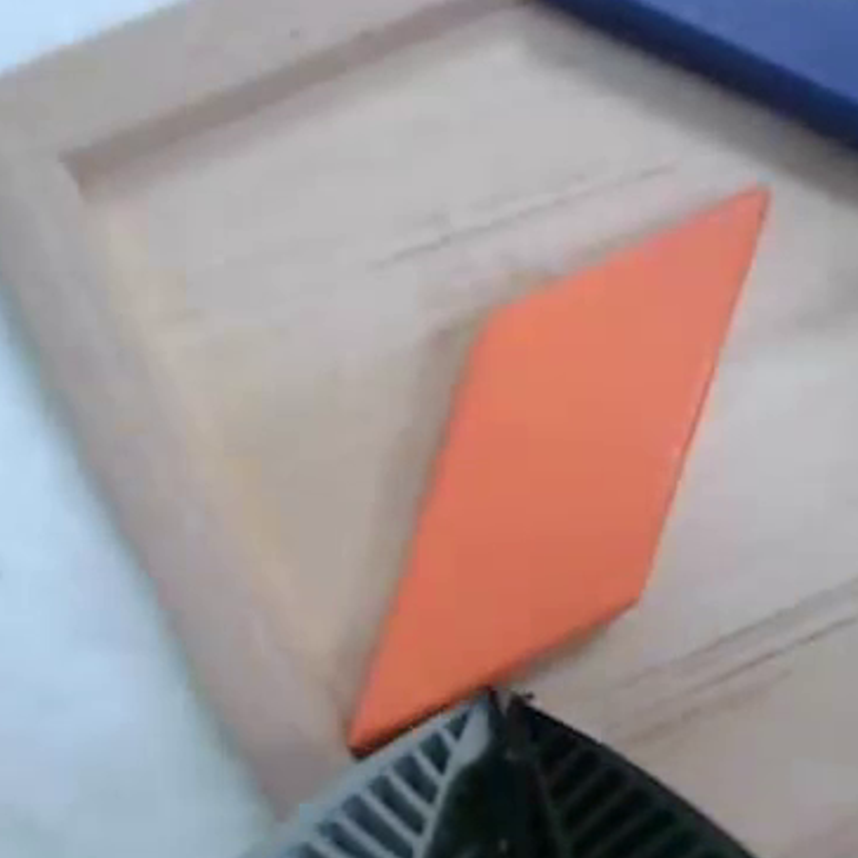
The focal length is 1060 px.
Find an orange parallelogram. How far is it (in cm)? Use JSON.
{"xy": [564, 458], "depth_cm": 13.0}
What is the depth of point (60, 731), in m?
0.13
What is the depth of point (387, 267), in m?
0.13
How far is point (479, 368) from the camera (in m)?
0.13
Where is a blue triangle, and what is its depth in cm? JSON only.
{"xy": [847, 55], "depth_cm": 13.1}
